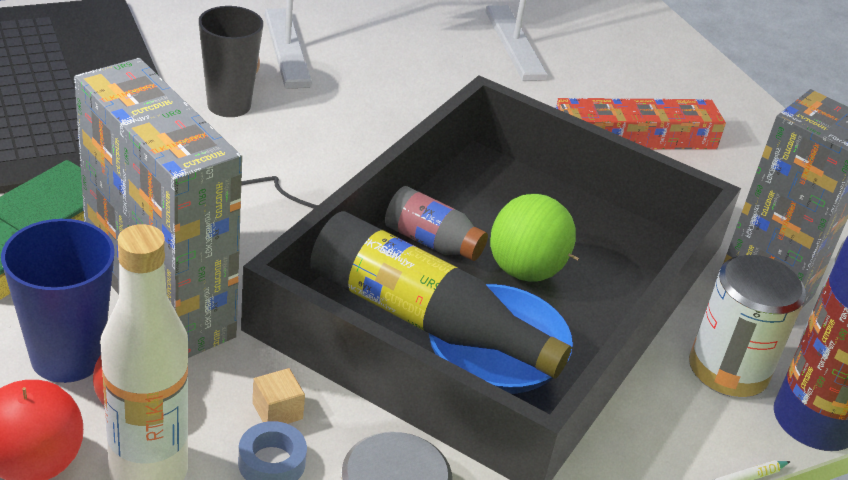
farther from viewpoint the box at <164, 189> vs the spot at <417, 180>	the spot at <417, 180>
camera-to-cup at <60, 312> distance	95.4 centimetres
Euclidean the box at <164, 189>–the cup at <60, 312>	12.5 centimetres
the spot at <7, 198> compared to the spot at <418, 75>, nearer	the spot at <7, 198>
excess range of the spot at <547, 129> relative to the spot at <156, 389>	42.1 centimetres
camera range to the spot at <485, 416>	97.1 centimetres
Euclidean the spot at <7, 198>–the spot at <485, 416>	49.2 centimetres
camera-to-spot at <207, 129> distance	97.5 centimetres
